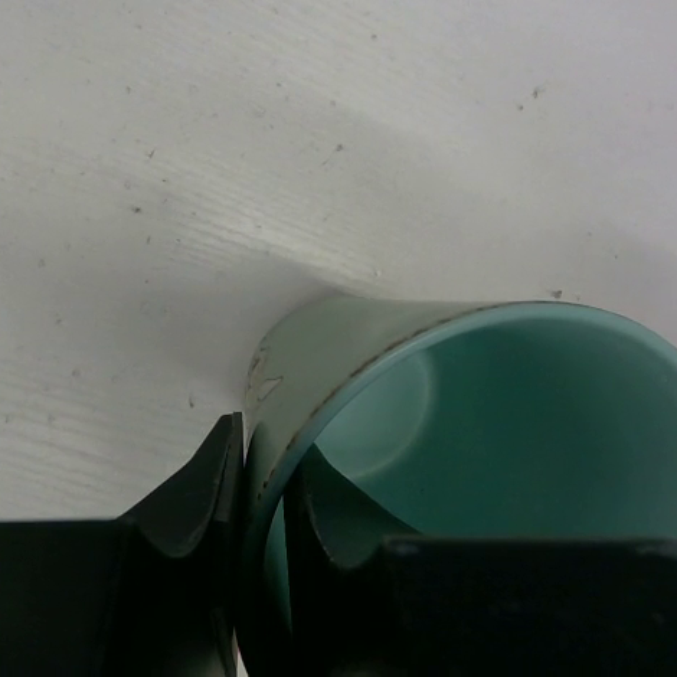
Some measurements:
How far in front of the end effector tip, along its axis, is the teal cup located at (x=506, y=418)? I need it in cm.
Estimated 0.7cm.
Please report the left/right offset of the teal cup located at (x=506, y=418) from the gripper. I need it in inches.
About 2.8in right.
